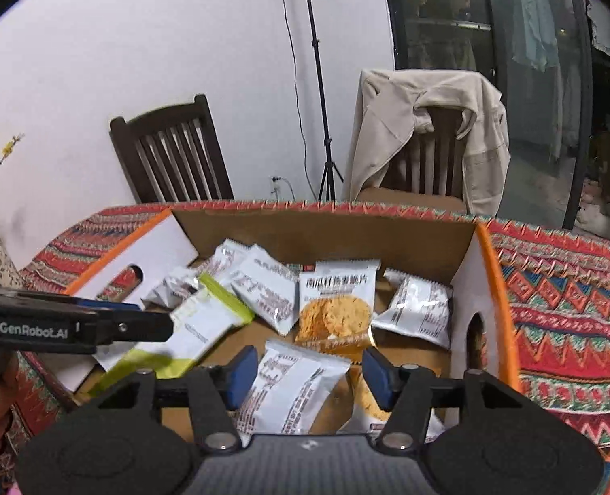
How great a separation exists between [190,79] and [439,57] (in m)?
1.677

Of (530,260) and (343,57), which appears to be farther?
(343,57)

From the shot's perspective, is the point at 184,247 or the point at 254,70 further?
the point at 254,70

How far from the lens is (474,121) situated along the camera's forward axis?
30.20 inches

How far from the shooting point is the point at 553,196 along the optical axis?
4.653ft

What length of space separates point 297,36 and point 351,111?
49.8 centimetres

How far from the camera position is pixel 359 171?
0.998m

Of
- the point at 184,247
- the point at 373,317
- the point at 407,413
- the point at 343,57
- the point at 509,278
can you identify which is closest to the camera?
the point at 407,413

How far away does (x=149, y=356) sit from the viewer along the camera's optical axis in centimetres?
18.4

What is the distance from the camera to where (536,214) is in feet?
4.947

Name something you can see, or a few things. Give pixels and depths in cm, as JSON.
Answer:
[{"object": "patterned woven tablecloth", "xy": [568, 297], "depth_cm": 20.5}, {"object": "beige jacket", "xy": [423, 123], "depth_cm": 86.5}, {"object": "cardboard box", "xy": [322, 232], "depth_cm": 26.7}]

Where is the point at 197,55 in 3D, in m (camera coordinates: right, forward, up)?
(-0.381, 0.867, 0.697)

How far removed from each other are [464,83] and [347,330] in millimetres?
919

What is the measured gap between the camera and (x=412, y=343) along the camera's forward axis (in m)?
0.197

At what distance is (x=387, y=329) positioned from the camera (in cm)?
21.0

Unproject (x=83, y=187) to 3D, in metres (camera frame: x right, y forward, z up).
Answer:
(-0.567, 0.610, 0.173)

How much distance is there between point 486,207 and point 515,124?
1113mm

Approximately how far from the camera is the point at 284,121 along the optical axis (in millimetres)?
1389
